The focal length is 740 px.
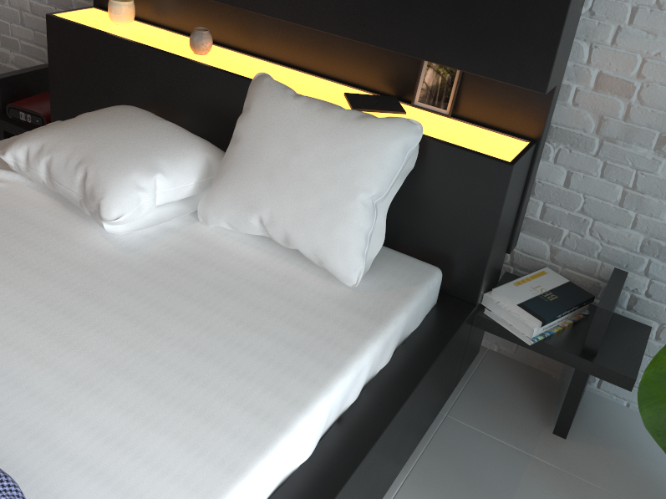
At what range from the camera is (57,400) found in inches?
56.4

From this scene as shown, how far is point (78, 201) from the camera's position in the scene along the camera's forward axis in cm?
197

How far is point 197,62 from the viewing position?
2.23 meters

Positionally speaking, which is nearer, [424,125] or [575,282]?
[424,125]

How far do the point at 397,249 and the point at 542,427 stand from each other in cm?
67

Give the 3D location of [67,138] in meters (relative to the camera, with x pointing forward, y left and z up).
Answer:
(2.04, 0.73, 0.31)

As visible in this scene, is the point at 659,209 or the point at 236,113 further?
the point at 236,113

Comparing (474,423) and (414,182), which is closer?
(414,182)

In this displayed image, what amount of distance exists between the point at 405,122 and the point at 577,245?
69 centimetres

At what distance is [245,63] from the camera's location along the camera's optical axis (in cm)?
229

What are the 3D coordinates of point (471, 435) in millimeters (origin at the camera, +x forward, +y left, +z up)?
(2114, -393, -525)

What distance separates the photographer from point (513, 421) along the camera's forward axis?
2.18m

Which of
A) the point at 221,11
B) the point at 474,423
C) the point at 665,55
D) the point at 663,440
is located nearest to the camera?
the point at 663,440

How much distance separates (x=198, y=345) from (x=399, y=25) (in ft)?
3.30

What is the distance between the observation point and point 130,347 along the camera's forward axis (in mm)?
1587

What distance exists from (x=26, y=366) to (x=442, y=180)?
3.61 ft

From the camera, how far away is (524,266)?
2284mm

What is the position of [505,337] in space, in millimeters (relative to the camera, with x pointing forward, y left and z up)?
(2068, -481, -244)

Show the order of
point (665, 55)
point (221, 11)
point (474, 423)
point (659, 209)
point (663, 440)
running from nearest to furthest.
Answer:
point (663, 440)
point (665, 55)
point (659, 209)
point (474, 423)
point (221, 11)

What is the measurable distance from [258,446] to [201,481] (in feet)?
0.42

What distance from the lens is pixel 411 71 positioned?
83.7 inches

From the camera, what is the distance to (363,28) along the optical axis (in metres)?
2.03

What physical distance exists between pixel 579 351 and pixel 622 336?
0.59ft
